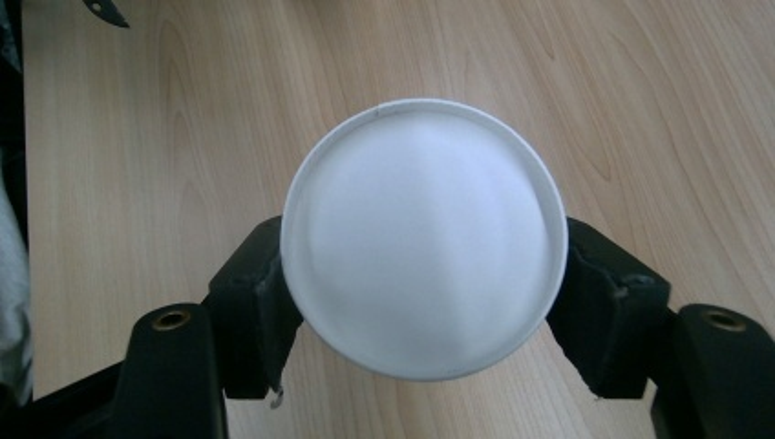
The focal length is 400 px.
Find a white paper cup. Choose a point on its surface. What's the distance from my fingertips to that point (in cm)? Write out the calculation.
Where the fingertips would meet: at (418, 242), depth ≈ 11.2 cm
White paper cup: at (423, 240), depth ≈ 7.8 cm
Ahead = object depth - fingertip depth = 7.8 - 11.2 = -3.4 cm
Right of the fingertips ≈ -0.2 cm
Down from the fingertips ≈ -0.2 cm
Distance = sqrt(ahead^2 + right^2 + down^2) = sqrt((-3.4)^2 + (-0.2)^2 + (-0.2)^2) = 3.4 cm
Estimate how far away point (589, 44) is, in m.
0.290
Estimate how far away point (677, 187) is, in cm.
26.1
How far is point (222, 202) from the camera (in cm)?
28.6
